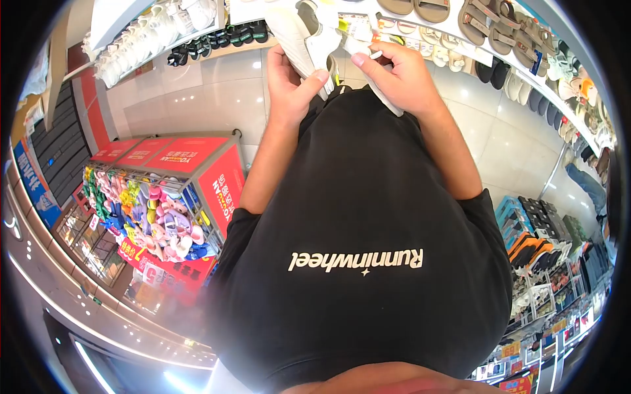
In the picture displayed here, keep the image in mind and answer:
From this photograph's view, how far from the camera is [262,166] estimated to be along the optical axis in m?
0.322

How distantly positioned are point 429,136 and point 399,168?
9.5 cm

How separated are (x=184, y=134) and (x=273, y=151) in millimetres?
1857

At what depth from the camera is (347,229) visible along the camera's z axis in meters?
0.183

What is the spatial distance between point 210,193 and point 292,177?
4.165 feet

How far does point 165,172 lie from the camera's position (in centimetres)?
114.8

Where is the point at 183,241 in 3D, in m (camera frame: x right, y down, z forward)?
(-0.944, 0.318, 1.206)

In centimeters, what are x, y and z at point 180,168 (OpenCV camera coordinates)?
(-93.8, -20.4, 116.5)

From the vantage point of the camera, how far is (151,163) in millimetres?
1267

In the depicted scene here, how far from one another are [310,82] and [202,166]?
124.2cm

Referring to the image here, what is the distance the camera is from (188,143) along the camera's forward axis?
1.446 metres

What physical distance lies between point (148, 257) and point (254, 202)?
195.4cm

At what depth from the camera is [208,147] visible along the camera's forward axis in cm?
134.9

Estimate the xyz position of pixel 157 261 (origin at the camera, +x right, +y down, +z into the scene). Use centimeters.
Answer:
(-152.0, 61.9, 142.4)

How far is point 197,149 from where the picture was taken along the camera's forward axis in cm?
134.1

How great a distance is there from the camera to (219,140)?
1.454 meters

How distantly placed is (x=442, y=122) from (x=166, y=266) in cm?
210.3

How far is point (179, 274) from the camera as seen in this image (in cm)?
143.6
